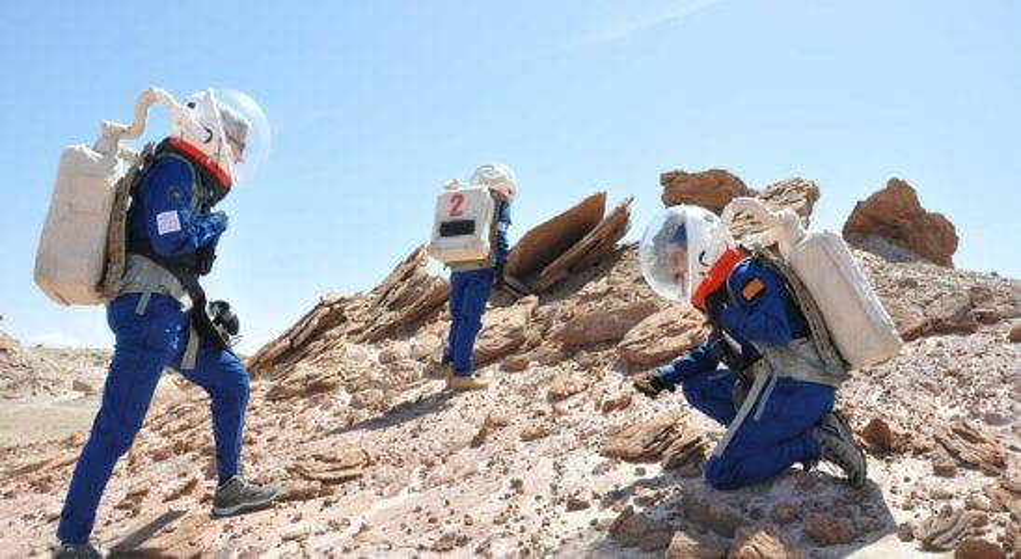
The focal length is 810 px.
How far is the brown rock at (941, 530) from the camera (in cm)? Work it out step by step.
Edges: (962, 507), (926, 549)
True span ≈ 25.2 cm
Span in pixels = √((962 - 926)² + (549 - 507)²) = 55 px
Depth = focal length × true span / span in pixels = 810 × 25.2 / 55 = 371.1 cm
